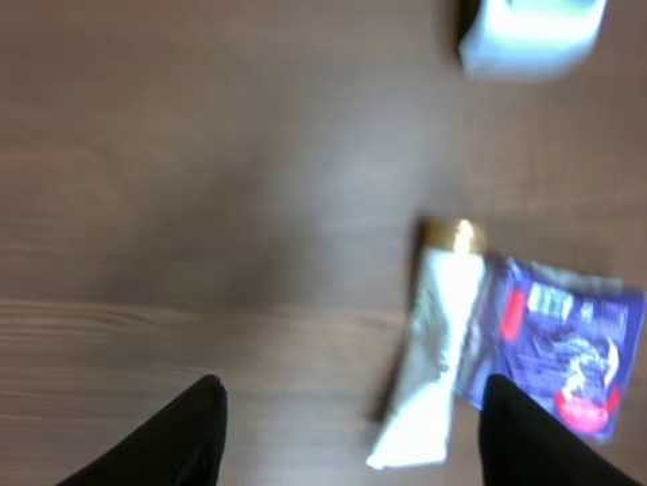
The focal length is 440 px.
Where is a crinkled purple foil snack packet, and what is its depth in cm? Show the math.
Location: (557, 326)
Edges: (473, 322), (632, 367)
Apparent span = sqrt((632 - 473)^2 + (367 - 322)^2) = 165 px
Actual span: about 13.4 cm
Depth = focal length * actual span / apparent span = 440 * 13.4 / 165 = 35.7 cm
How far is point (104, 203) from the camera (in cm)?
34.2
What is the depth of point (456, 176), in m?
0.375
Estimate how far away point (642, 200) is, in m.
0.398
